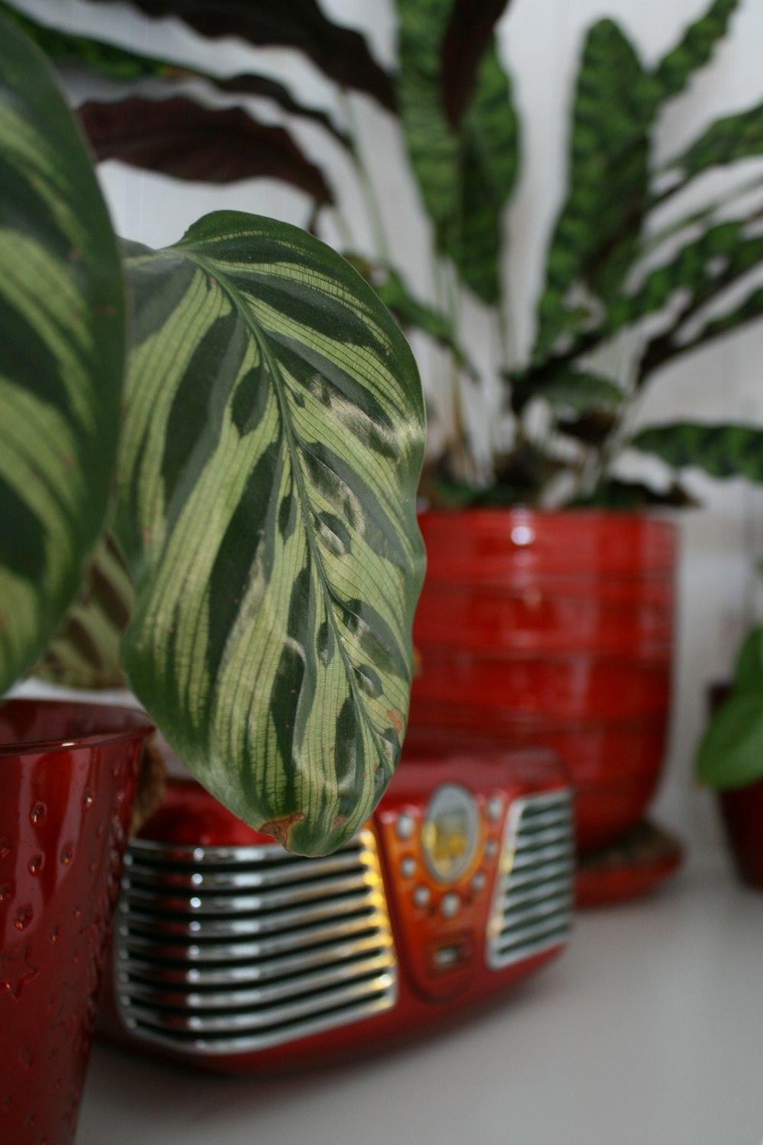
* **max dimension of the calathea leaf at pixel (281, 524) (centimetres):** 17.8
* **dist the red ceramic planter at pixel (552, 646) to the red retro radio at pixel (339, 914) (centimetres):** 26.1
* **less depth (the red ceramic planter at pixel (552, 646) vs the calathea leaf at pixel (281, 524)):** calathea leaf
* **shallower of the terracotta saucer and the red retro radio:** red retro radio
